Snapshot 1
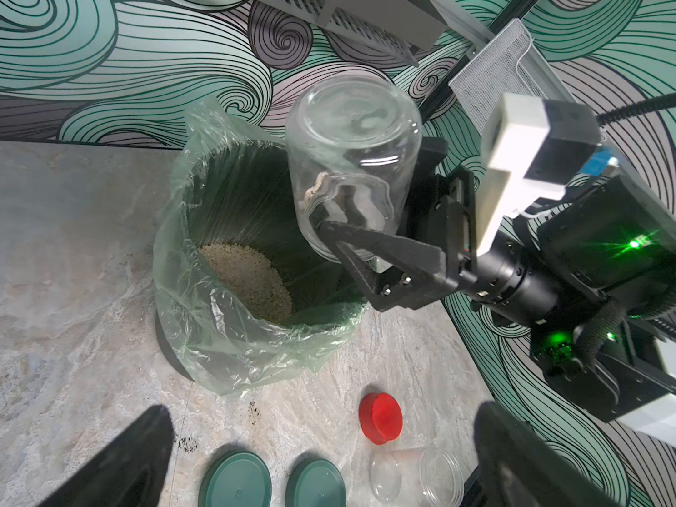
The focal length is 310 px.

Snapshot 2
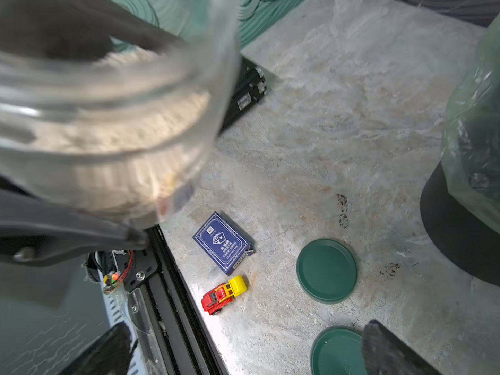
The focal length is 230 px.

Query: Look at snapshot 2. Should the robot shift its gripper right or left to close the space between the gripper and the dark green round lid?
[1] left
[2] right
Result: 2
